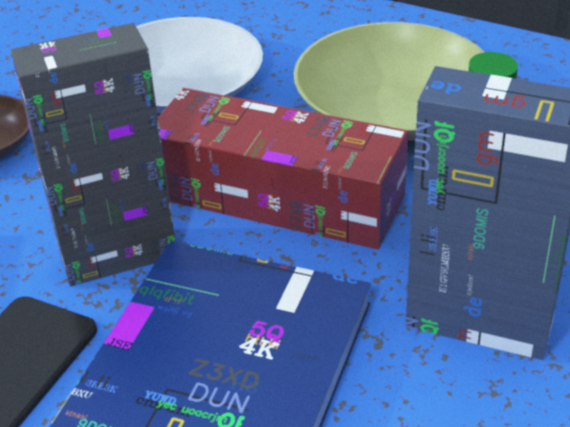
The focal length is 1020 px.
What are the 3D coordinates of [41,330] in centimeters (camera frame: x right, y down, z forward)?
(-16.5, 7.9, 69.3)

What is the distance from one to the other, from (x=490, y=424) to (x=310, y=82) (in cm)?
37.3

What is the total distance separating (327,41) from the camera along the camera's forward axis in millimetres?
916

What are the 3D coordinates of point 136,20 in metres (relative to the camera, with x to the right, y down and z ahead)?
(-0.150, -0.196, 1.032)

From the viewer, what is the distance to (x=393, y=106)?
2.919 ft

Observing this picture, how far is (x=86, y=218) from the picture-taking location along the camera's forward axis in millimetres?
704

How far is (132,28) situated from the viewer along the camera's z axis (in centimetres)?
66.0

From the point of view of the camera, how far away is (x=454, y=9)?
7.466 feet

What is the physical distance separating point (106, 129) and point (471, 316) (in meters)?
0.268

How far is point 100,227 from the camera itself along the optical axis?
2.338 feet

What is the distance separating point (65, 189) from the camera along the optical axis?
2.242 ft

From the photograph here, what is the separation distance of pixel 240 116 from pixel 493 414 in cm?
29.8

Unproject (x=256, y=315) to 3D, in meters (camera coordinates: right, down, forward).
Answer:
(-0.019, 0.068, 0.679)

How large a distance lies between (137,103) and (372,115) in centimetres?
27.7

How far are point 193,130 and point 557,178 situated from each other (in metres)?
0.301

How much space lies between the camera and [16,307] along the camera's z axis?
2.330 feet

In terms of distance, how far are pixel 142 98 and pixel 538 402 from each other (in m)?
0.318

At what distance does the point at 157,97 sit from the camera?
91.5cm
